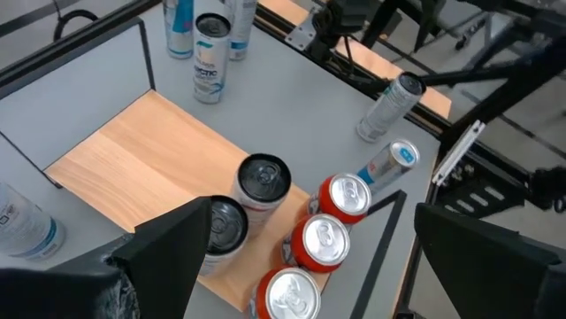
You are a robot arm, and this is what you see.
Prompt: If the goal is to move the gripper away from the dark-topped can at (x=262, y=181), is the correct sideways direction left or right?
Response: Right

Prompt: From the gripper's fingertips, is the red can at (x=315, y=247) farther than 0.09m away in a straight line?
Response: Yes

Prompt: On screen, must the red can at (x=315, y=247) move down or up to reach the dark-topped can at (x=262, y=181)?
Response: Up

